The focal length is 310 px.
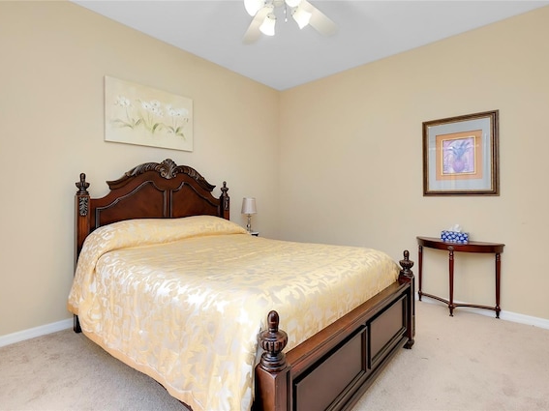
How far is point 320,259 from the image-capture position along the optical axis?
204cm

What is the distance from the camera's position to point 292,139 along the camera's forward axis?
466 cm

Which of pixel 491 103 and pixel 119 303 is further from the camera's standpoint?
pixel 491 103

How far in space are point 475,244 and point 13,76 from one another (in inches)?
167

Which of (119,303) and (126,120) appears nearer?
(119,303)

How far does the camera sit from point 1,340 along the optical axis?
2424 mm

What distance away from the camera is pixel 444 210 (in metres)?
3.25

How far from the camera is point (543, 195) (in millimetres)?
2692

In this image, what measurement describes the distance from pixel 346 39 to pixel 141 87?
2.21m

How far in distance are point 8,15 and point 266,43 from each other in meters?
2.24

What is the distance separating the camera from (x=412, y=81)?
3465mm

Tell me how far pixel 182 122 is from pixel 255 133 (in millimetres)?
1216

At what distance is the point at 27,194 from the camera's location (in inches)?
99.8

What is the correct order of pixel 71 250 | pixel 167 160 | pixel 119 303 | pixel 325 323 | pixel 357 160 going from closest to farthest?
pixel 325 323
pixel 119 303
pixel 71 250
pixel 167 160
pixel 357 160

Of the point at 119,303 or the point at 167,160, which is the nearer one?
the point at 119,303

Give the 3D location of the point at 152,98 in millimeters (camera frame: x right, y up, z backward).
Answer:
(-1289, 1137, -3258)

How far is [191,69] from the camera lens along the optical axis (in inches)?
144

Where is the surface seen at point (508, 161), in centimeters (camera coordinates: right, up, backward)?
(223, 42, -287)

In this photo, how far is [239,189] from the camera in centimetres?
425

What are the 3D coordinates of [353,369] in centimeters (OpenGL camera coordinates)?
(43, -90, -166)

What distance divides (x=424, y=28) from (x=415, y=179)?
154 cm

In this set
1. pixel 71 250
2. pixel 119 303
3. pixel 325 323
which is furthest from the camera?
pixel 71 250

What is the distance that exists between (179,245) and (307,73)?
291 cm
